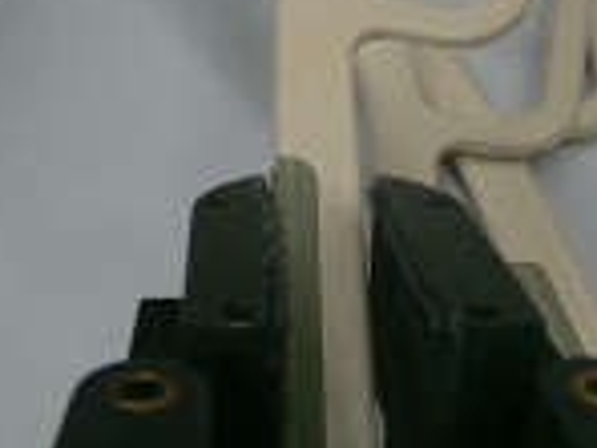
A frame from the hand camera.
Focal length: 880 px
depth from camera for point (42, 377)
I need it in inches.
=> Maybe 6 in.
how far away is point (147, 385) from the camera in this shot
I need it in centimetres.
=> Close to 7 cm.
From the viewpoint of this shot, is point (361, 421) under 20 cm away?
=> Yes
